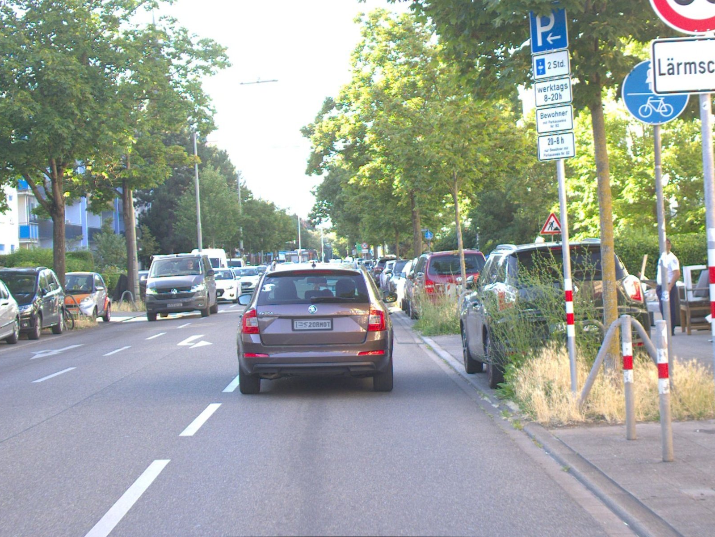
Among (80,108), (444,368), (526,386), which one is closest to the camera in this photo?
(526,386)

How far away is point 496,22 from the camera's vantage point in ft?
47.5

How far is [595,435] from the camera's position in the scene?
12449mm

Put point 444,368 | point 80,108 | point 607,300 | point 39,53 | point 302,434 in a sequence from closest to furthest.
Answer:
point 302,434
point 607,300
point 444,368
point 39,53
point 80,108

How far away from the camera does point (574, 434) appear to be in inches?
495

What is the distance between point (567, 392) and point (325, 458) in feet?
10.4

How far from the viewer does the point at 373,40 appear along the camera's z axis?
52505 millimetres

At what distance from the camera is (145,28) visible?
42127mm

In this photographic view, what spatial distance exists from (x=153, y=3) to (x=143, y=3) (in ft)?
1.03

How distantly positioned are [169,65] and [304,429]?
93.1 feet

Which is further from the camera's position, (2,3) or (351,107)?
(351,107)

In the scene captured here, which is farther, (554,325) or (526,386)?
(554,325)

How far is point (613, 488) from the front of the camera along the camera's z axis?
31.3 feet

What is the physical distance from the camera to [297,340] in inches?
625

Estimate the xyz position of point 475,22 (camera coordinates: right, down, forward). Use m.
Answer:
(1.10, -2.28, 14.30)

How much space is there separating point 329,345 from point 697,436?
4.92 meters

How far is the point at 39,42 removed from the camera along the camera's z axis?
38.8 meters

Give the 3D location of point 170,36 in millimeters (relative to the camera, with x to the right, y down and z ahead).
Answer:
(-4993, -6131, 40701)

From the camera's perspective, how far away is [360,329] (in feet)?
52.2

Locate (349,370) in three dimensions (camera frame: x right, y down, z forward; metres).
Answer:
(-0.08, 1.05, 15.79)

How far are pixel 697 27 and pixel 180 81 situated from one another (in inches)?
1296

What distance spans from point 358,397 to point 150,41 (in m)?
25.8

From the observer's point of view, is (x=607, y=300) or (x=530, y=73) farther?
(x=607, y=300)
